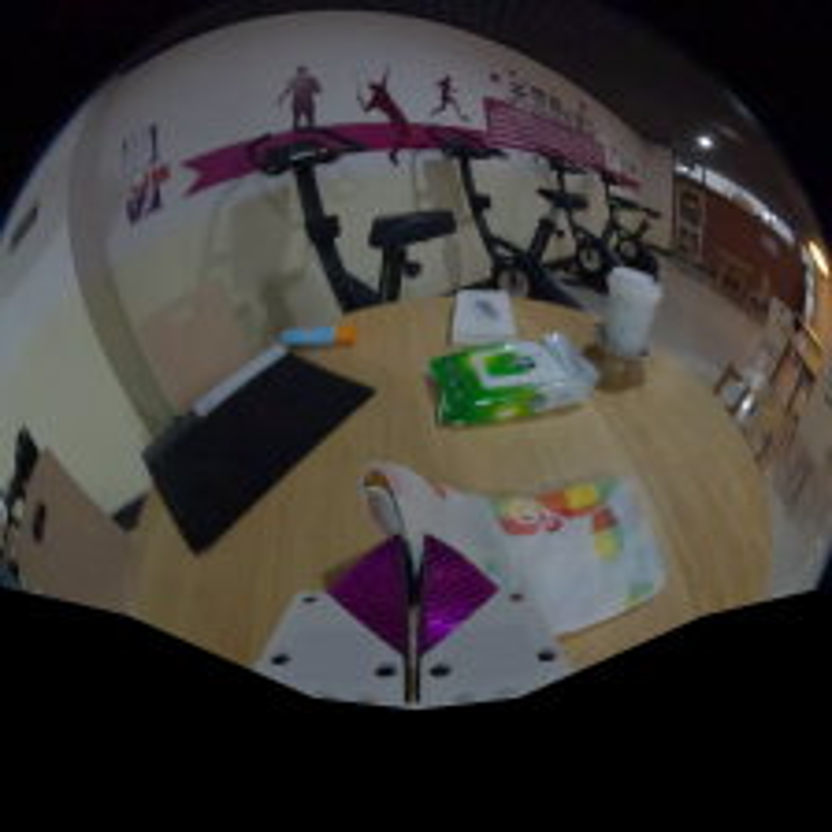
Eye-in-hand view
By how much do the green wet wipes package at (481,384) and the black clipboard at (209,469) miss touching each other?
Around 0.079 metres

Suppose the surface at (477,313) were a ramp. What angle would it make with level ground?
Around 2°

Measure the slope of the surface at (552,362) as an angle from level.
Around 4°

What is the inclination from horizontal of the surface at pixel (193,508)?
Around 3°

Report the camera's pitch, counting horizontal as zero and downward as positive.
Around 42°

